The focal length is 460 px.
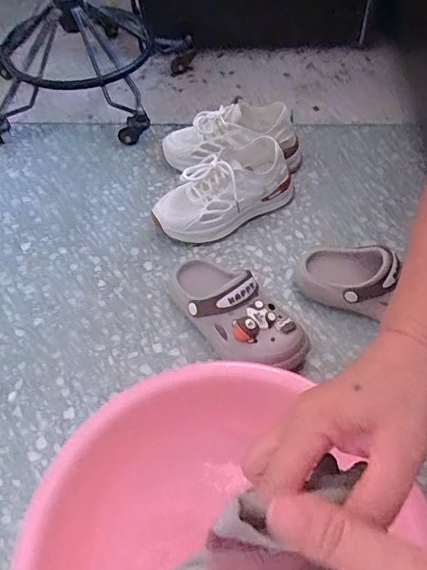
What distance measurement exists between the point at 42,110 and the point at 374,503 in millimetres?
914

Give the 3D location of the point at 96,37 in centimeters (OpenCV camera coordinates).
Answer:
(-22.6, -47.8, 89.4)

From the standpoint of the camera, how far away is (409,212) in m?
0.726

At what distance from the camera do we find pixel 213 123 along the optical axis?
75.1 cm

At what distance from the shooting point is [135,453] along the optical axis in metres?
0.451

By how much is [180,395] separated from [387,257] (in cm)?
31.1

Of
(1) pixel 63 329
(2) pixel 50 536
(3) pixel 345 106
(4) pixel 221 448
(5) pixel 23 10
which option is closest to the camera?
(2) pixel 50 536

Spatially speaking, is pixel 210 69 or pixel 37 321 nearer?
pixel 37 321

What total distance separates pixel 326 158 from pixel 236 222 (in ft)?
0.763

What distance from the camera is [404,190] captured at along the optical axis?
29.88 inches

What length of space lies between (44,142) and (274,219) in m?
0.476

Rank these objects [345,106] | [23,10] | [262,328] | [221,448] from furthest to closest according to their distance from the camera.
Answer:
[23,10]
[345,106]
[262,328]
[221,448]

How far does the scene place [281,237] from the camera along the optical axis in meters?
0.714

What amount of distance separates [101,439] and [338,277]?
0.350 meters

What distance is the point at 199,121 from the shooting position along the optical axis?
75.6cm

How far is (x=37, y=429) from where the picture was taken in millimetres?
543

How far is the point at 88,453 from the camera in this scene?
433 mm

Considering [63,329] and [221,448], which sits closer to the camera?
[221,448]

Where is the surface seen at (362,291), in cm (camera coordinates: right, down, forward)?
(18.8, 0.8, 58.6)

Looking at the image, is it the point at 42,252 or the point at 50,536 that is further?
the point at 42,252

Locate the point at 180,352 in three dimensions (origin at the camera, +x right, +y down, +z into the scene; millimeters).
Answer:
(-43, 87, 598)

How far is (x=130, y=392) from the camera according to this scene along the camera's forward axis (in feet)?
1.499

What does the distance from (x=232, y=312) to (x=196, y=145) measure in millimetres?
343
